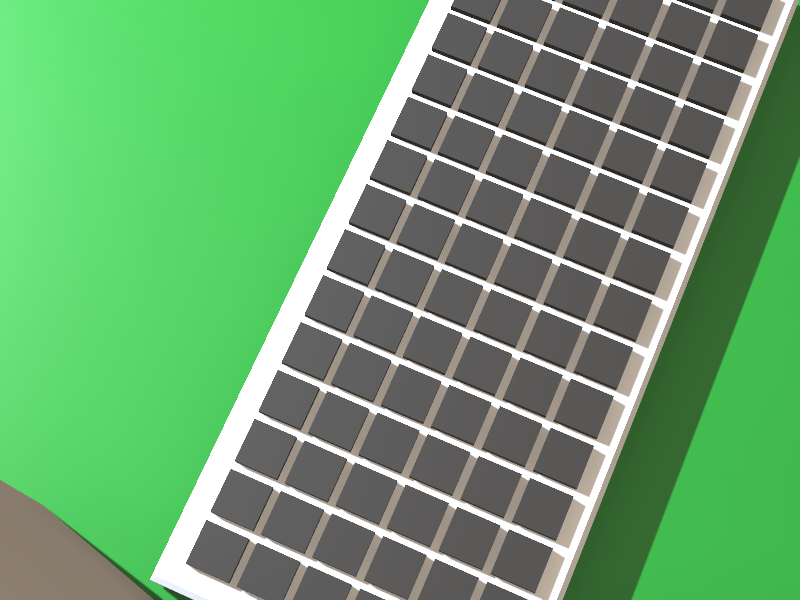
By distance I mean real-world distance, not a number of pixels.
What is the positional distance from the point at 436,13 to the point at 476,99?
0.132 ft

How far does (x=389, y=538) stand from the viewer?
46.0 cm

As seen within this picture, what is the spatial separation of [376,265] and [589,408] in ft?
0.297

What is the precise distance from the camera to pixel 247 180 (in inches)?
20.35

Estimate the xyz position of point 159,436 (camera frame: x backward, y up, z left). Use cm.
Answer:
(-48.8, -4.9, 8.6)

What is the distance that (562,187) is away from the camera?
0.497 meters

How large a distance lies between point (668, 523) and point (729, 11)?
0.637ft

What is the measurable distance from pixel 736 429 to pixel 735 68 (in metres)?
0.135

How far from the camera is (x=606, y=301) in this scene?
48.5 centimetres

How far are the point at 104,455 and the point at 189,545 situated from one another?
0.050 m

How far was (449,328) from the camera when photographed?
0.482 metres

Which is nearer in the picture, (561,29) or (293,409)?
(293,409)

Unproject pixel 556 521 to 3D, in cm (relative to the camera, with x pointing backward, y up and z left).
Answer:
(-46.2, -7.5, -5.3)

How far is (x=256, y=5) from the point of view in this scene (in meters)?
0.539

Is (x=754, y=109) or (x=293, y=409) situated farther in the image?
(x=754, y=109)

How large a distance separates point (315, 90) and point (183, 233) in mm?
76

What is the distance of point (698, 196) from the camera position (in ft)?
1.638

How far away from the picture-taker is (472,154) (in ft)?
1.645

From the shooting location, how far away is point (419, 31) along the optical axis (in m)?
0.519

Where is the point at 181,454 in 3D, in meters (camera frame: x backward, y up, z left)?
(-0.486, -0.055, 0.078)
